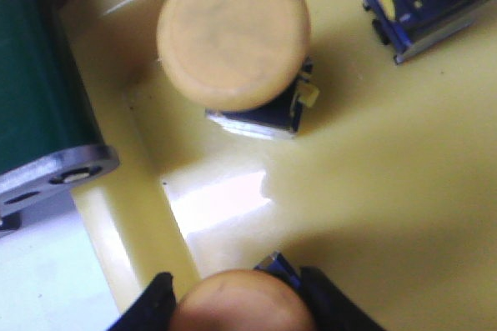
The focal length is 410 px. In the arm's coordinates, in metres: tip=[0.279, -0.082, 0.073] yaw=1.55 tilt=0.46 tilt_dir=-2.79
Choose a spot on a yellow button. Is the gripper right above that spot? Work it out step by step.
Yellow button: at (232, 53)
Spot straight below the gripper: (244, 303)
Gap right in the picture ≈ 0.003 m
Gap up in the picture ≈ 0.063 m
Picture right, in the arm's axes = (cos(yaw), sin(yaw)) = (cos(1.55), sin(1.55)) = (0.021, 1.000)
Picture up, in the arm's axes = (-sin(yaw), cos(yaw)) = (-1.000, 0.021)
Move = gap right × picture right + gap up × picture up = 0.003 × (0.021, 1.000) + 0.063 × (-1.000, 0.021) = (-0.063, 0.004) m
Target = tip + move = (0.279, -0.082) + (-0.063, 0.004) = (0.216, -0.078) m
Length of the move = √((-0.063)² + 0.004²) = 0.063 m
Lined up (within 0.02 m)? 0.063 ≥ 0.02, so no
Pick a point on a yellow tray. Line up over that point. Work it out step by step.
Yellow tray: at (384, 196)
Spot straight below the gripper: (244, 303)
Gap right in the picture ≈ 0.047 m
Gap up in the picture ≈ 0.032 m
Picture right, in the arm's axes = (cos(yaw), sin(yaw)) = (cos(1.55), sin(1.55)) = (0.021, 1.000)
Picture up, in the arm's axes = (-sin(yaw), cos(yaw)) = (-1.000, 0.021)
Move = gap right × picture right + gap up × picture up = 0.047 × (0.021, 1.000) + 0.032 × (-1.000, 0.021) = (-0.031, 0.048) m
Target = tip + move = (0.279, -0.082) + (-0.031, 0.048) = (0.248, -0.034) m
Length of the move = √((-0.031)² + 0.048²) = 0.057 m
Already lined up (within 0.02 m)? 0.057 ≥ 0.02, so no
